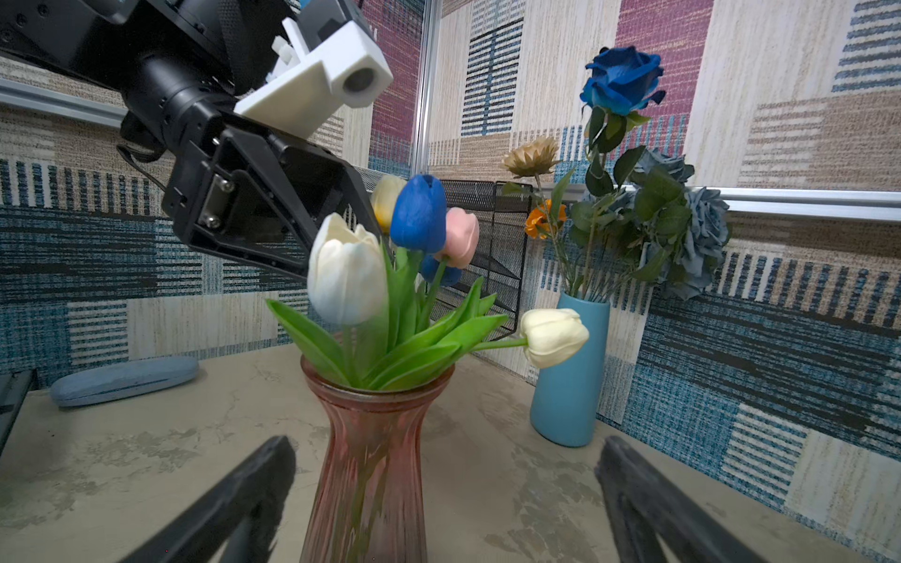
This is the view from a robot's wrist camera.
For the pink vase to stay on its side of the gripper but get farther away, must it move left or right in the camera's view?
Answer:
left
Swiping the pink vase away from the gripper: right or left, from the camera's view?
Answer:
left
